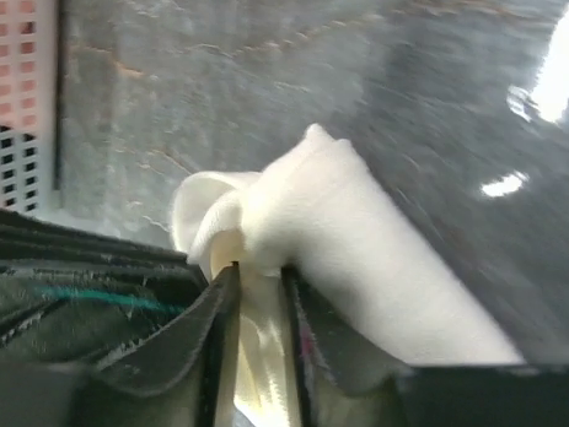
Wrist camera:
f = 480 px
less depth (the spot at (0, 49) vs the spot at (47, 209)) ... the spot at (0, 49)
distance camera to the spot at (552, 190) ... 0.10 meters
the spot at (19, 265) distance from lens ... 0.10 meters
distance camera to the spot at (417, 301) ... 0.11 meters
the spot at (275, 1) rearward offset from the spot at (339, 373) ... 0.07 meters
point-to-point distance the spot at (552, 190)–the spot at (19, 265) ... 0.11 meters
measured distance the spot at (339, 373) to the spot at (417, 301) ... 0.04 meters
